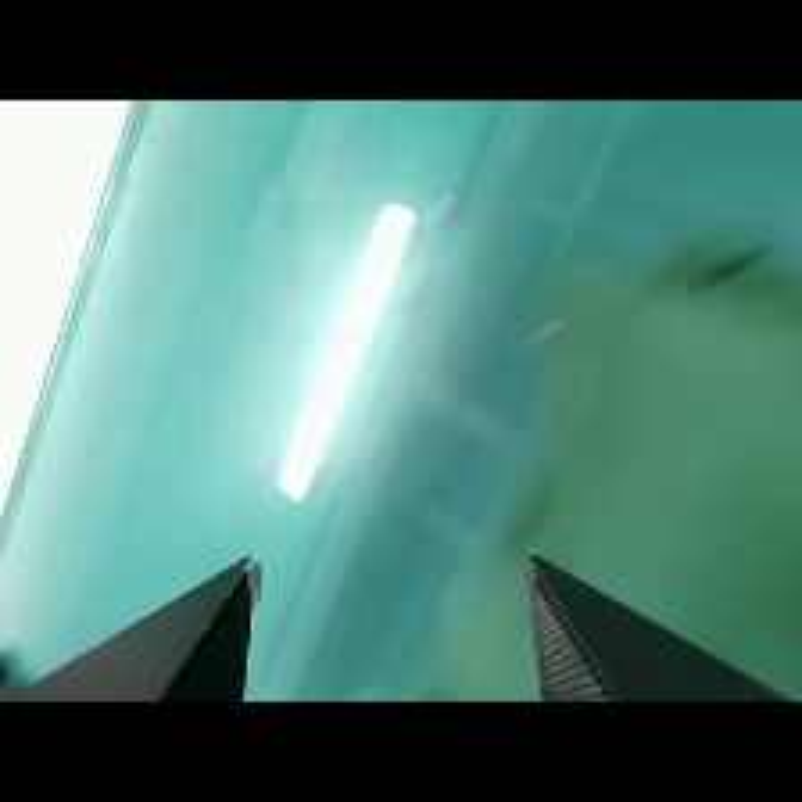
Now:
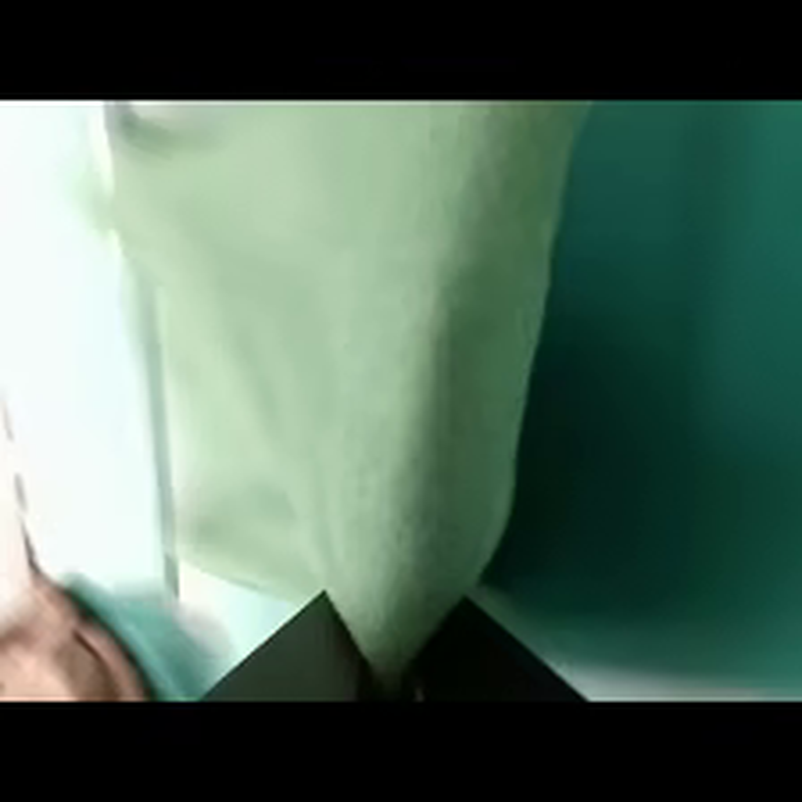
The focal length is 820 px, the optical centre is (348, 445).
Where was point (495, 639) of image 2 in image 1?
on the gripper
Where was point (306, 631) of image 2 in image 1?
on the gripper
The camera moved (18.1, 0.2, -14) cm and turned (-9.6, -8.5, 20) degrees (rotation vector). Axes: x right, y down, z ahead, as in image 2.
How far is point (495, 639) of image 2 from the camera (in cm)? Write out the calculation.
Match in image 1: it moves with the camera, so can't triangulate
Estimated depth ≈ 14.5 cm
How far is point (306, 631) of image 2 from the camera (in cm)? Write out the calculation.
Match in image 1: it moves with the camera, so can't triangulate
Estimated depth ≈ 15.5 cm
